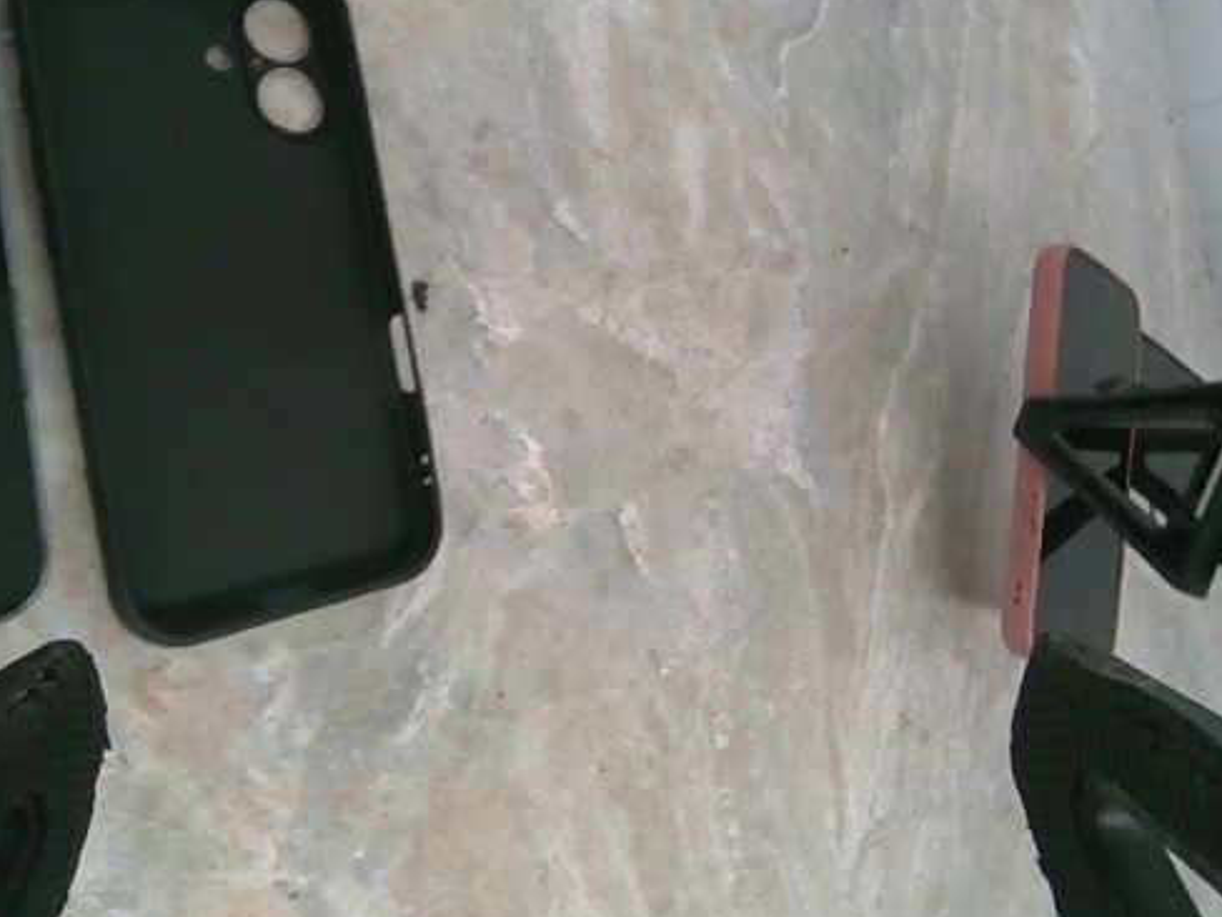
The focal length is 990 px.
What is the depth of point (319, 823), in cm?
21.0
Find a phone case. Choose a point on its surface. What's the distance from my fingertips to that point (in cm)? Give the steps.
Where the fingertips would meet: pixel (559, 691), depth ≈ 9.6 cm
Phone case: pixel (256, 437), depth ≈ 21.5 cm
Forward = object depth − fingertip depth = 21.5 − 9.6 = 11.9 cm
Right of the fingertips ≈ -6.5 cm
Down from the fingertips ≈ -1.5 cm
Straight-line distance = √(forward² + right² + down²) = √(11.9² + (-6.5)² + (-1.5)²) = 13.6 cm
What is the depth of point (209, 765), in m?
0.199
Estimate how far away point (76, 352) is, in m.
0.192
